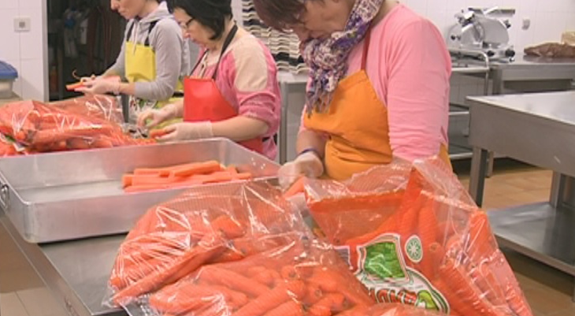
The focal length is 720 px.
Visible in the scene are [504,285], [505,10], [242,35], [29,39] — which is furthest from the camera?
[505,10]

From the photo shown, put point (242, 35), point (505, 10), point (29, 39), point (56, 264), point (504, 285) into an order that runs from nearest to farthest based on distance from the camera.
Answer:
point (504, 285) → point (56, 264) → point (242, 35) → point (29, 39) → point (505, 10)

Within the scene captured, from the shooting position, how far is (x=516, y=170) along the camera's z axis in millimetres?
5915

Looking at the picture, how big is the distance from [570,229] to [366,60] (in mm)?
2704

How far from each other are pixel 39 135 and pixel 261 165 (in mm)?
657

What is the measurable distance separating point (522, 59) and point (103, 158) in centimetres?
465

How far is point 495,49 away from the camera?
5619 millimetres

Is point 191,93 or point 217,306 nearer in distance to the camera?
point 217,306

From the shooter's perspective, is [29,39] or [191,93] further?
[29,39]

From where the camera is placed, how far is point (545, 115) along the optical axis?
10.9ft

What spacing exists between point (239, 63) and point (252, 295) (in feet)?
4.62

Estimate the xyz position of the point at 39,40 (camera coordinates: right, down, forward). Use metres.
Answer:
(-1.50, -0.71, 4.29)

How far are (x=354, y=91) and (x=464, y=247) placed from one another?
0.79 m

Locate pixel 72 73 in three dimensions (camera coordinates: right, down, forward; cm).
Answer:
(-192, -75, 637)

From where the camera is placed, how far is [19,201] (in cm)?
164

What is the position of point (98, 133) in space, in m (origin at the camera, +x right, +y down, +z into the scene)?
(-0.57, -0.07, 2.16)

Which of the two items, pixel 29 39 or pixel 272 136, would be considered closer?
pixel 272 136

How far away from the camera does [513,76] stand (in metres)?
5.42

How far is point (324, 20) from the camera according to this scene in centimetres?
173

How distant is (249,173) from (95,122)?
0.56 meters

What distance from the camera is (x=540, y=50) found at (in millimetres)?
6044

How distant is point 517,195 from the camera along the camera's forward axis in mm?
5169

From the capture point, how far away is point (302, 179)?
159cm
